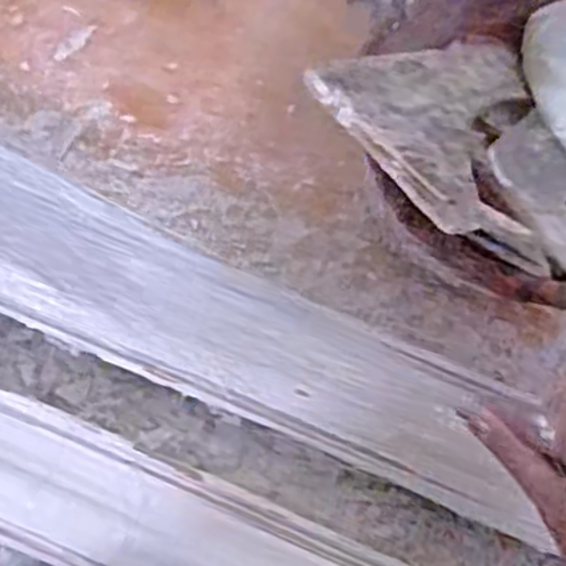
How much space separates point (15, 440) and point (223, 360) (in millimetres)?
161

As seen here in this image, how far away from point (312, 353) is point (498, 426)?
0.182 m

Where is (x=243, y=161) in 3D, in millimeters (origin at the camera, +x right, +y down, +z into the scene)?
(-34, -102, 712)

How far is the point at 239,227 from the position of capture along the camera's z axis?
0.707 m

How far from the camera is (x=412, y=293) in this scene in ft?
2.326

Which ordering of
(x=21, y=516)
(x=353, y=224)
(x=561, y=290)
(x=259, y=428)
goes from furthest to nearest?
(x=353, y=224) → (x=259, y=428) → (x=21, y=516) → (x=561, y=290)

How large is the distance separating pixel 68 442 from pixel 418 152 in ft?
1.074

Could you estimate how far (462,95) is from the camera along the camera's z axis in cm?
54.3

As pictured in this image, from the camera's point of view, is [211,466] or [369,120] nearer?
[369,120]

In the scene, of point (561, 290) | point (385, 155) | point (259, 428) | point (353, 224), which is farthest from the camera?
point (353, 224)

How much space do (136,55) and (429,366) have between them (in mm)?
361

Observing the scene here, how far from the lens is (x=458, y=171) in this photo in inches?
18.51

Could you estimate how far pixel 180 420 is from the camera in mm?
652

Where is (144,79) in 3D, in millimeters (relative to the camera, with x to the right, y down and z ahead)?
(-120, -176, 726)

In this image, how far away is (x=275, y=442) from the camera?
0.649 metres

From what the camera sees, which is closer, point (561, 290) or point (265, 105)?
point (561, 290)

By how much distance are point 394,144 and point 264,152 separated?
0.932 ft

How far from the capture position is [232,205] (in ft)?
2.329

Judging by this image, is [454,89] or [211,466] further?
[211,466]

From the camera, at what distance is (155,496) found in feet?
1.968

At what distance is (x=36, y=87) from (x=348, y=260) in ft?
1.010

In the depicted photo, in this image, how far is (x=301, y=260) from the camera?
71.0 centimetres

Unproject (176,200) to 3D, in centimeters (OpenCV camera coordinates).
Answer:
(-9.0, -6.9, 70.6)
